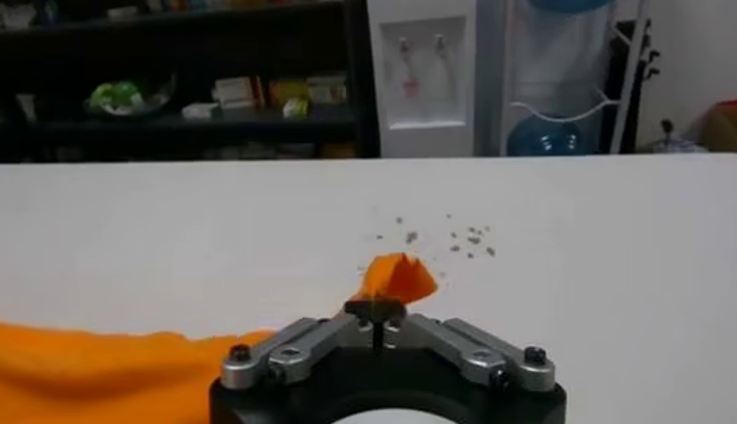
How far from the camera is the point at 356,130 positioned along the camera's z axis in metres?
1.518

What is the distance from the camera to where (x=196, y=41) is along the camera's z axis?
1.715 metres

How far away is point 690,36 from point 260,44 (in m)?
1.468

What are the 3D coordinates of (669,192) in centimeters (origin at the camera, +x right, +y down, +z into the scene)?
(28.2, -1.8, 43.2)

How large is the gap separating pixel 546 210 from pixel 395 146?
1055mm

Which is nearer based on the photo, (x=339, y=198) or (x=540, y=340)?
(x=540, y=340)

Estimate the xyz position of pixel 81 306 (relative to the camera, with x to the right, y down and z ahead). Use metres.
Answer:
(-0.250, 0.082, 0.382)

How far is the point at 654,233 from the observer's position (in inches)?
15.26

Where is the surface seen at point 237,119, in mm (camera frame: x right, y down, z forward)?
(-475, -336, 1610)

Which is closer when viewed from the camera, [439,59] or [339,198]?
[339,198]

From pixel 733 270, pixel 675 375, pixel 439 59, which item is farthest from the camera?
pixel 439 59

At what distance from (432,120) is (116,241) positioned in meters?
1.109

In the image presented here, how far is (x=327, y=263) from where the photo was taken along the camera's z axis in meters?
0.397

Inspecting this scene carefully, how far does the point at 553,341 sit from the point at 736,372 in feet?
0.329

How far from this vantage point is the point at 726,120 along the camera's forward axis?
1502 mm

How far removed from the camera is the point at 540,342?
309 mm

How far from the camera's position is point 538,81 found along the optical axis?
1.627 meters

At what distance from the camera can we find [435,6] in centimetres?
120.8

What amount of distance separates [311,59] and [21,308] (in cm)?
146.7

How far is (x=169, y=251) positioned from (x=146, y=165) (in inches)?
8.75

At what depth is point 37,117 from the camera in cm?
183.2

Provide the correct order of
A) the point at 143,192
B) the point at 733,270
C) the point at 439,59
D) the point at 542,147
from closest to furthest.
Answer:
the point at 733,270 → the point at 143,192 → the point at 439,59 → the point at 542,147
